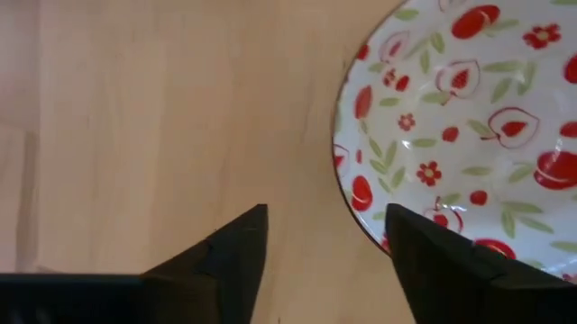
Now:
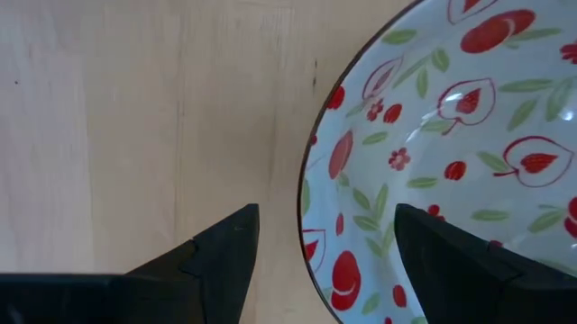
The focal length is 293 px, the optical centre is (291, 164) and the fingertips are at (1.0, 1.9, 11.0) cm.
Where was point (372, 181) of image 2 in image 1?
[385, 136]
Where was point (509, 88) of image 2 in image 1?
[490, 69]
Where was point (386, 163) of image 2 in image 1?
[396, 124]
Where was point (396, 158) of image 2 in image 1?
[404, 121]
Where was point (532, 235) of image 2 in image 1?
[509, 185]
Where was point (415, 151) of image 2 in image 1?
[419, 117]
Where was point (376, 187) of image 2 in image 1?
[387, 141]
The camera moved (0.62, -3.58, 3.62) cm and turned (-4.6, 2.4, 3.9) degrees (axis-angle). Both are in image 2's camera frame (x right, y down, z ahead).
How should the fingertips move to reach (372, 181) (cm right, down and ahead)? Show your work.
Match in image 1: (385, 136)
Lens distortion: small
With the camera's turn undone = (385, 136) rotated by (4.6, -2.4, -3.9) degrees = (370, 107)
Shift in y = 107 - 181 = -74 px
Pixels from centre = 107 - 164 = -57 px
Depth = (focal length * move down - pixels from centre * move ahead) / shift = (293 * (-3.58) - (-57) * 3.62) / (-74) = (-1048.94 - (-206.34)) / (-74) = -842.6 / (-74) = 11.4 cm
Right of the camera = (x - centre x) * depth / focal length = (372 - 291) * 11.4 / 293 = 3.2 cm
Down from the camera = (y - centre y) * depth / focal length = (181 - 164) * 11.4 / 293 = 0.7 cm
Offset = (right, down, depth) - fingertips = (3.2, 0.7, 11.4) - (1.0, 1.9, 11.0) = (2.2, -1.2, 0.4) cm
Would closing now pinch that exact spot? maybe
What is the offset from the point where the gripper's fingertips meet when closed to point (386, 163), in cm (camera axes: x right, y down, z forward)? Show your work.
Match in image 1: (396, 124)
Lens distortion: small
With the camera's turn undone = (396, 124) rotated by (4.6, -2.4, -3.9) degrees = (380, 94)
Shift in y = 94 - 163 = -69 px
Pixels from centre = 94 - 164 = -70 px
Depth = (focal length * move down - pixels from centre * move ahead) / shift = (293 * (-3.58) - (-70) * 3.62) / (-69) = (-1048.94 - (-253.4)) / (-69) = -795.54 / (-69) = 11.5 cm
Right of the camera = (x - centre x) * depth / focal length = (386 - 291) * 11.5 / 293 = 3.7 cm
Down from the camera = (y - centre y) * depth / focal length = (163 - 164) * 11.5 / 293 = 0.0 cm
Offset = (right, down, depth) - fingertips = (3.7, 0.0, 11.5) - (1.0, 1.9, 11.0) = (2.7, -1.9, 0.5) cm
Would closing now pinch that exact spot? maybe
